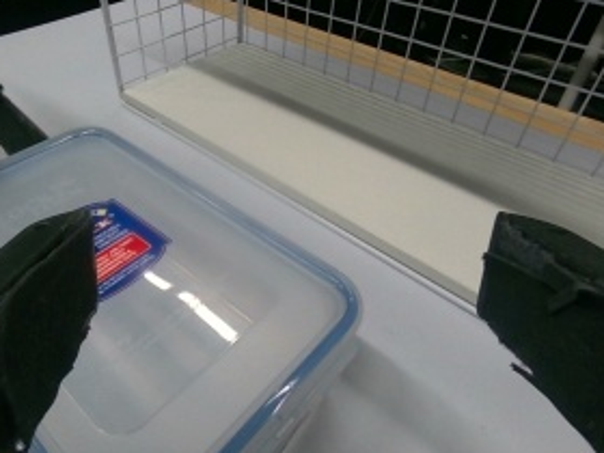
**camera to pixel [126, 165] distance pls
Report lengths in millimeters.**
233 mm.

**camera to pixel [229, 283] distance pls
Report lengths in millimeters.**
181 mm.

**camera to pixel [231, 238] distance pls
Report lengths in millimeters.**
199 mm.

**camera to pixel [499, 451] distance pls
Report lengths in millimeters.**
216 mm.

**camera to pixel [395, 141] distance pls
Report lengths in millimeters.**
369 mm.

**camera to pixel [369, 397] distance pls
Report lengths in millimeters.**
226 mm.

